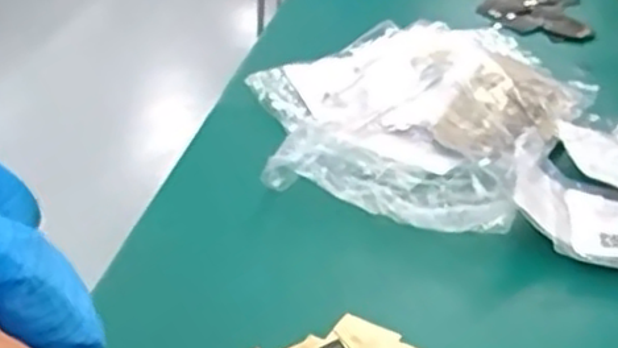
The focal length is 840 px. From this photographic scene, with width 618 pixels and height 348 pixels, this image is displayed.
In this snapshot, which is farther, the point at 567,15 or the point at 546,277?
the point at 567,15

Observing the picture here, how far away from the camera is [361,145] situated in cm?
52.9

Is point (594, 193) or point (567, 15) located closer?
point (594, 193)

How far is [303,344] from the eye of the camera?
0.384 metres

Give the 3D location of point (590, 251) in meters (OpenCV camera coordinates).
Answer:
(0.148, 0.040, 0.433)

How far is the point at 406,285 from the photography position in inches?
17.13

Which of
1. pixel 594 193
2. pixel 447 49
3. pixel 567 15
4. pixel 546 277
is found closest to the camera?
pixel 546 277

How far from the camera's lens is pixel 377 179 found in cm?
48.4

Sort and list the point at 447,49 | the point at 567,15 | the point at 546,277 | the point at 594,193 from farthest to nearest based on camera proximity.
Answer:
the point at 567,15 > the point at 447,49 > the point at 594,193 > the point at 546,277

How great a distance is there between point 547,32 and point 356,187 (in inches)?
12.08

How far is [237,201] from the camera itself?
0.512 metres

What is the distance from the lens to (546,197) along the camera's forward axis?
18.11 inches

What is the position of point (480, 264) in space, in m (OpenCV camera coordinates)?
(0.090, 0.047, 0.436)

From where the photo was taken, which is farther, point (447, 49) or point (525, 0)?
point (525, 0)

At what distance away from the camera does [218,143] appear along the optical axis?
555mm

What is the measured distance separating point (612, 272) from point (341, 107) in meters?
0.217

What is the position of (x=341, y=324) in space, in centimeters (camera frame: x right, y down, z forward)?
(1.6, 7.1, 39.6)

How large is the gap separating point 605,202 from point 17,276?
0.330 meters

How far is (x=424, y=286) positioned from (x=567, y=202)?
0.099 m

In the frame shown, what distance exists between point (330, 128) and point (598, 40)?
0.279m

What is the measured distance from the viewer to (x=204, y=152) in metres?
0.554

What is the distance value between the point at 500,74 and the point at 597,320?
19.3 cm
